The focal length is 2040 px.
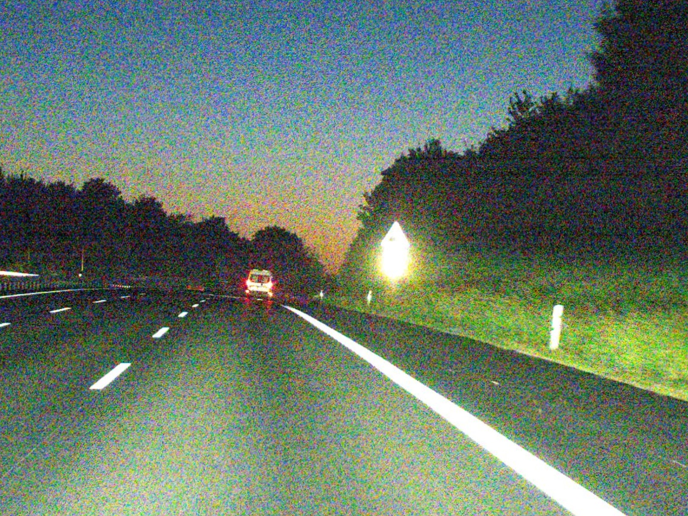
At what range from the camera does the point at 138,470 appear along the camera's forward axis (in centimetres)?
1472

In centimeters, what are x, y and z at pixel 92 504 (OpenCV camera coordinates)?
(-157, 153, 1270)

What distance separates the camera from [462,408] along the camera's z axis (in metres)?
21.5

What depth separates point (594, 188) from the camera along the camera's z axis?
189ft

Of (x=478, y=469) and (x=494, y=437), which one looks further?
(x=494, y=437)

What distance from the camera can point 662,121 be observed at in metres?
55.5

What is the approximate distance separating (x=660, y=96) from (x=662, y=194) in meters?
11.4

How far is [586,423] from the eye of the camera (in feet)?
64.7

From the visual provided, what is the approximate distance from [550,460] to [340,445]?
77.3 inches

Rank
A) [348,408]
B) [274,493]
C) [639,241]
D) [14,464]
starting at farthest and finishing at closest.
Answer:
[639,241], [348,408], [14,464], [274,493]

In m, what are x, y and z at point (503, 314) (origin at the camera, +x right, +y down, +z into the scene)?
(3.88, 1.36, 49.74)

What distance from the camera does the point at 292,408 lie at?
2111cm

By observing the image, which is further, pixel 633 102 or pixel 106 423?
pixel 633 102

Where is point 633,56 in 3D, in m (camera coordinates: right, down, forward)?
(8.68, -6.00, 61.85)

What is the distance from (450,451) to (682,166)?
30.3 meters

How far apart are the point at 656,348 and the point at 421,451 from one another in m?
14.6

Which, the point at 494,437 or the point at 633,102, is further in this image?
the point at 633,102

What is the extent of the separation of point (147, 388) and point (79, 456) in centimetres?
797

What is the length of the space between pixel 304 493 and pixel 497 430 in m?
5.44

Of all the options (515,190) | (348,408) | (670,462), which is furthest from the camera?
(515,190)

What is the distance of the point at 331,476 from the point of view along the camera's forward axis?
14545 mm

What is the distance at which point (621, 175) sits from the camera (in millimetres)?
54595

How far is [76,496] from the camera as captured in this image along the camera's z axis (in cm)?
1309
